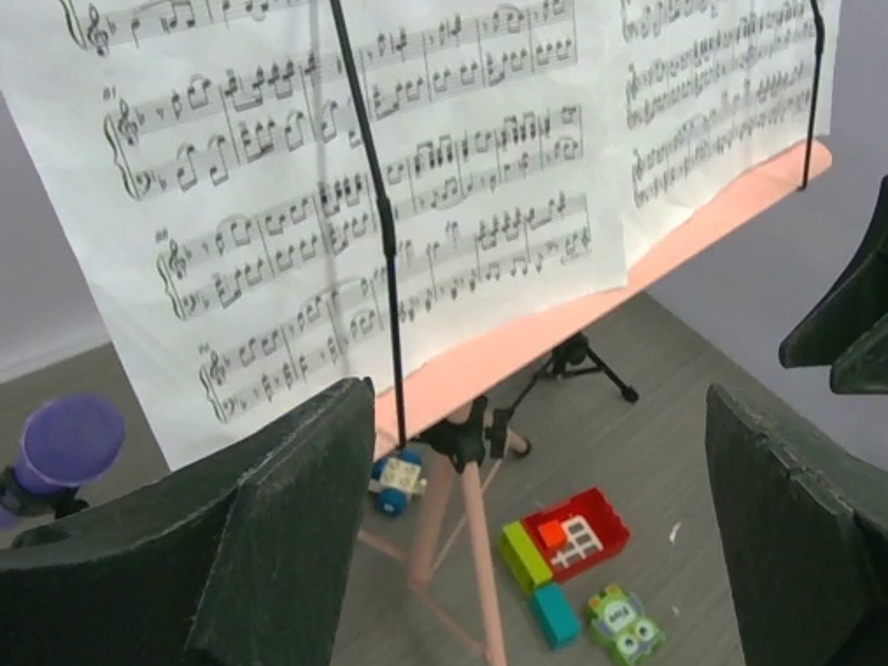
1. Moving forward 6 cm along where it's aimed, does the hand stay short of the pink tripod-legged sheet-music holder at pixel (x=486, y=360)?
Yep
2. How far do I need to slide sideways to line up with the pink tripod-legged sheet-music holder? (Unit: cm) Just the number. Use signs: + is left.
2.4
